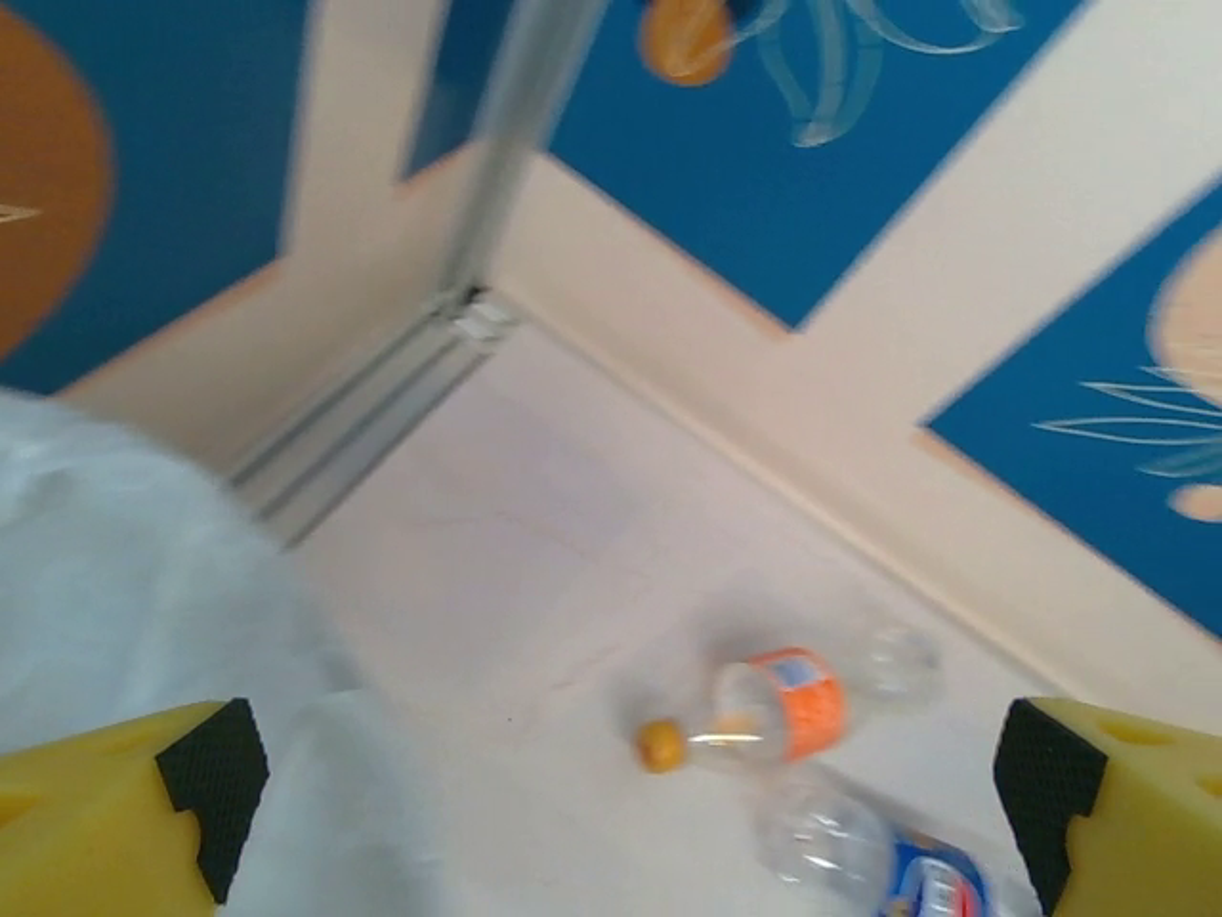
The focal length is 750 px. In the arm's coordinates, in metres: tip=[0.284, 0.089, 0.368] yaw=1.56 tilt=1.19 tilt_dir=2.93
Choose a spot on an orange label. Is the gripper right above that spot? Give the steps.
Orange label: pixel (808, 686)
Spot straight below the gripper: (447, 867)
Offset right in the picture ≈ 0.267 m
Offset up in the picture ≈ 0.161 m
Picture right, in the arm's axes = (cos(yaw), sin(yaw)) = (cos(1.56), sin(1.56)) = (0.011, 1.000)
Picture up, in the arm's axes = (-sin(yaw), cos(yaw)) = (-1.000, 0.011)
Move = offset right × picture right + offset up × picture up = 0.267 × (0.011, 1.000) + 0.161 × (-1.000, 0.011) = (-0.158, 0.269) m
New position = tip + move = (0.284, 0.089) + (-0.158, 0.269) = (0.126, 0.358) m
Length of the move = √((-0.158)² + 0.269²) = 0.312 m
Lined up (within 0.02 m)? 0.312 ≥ 0.02, so no
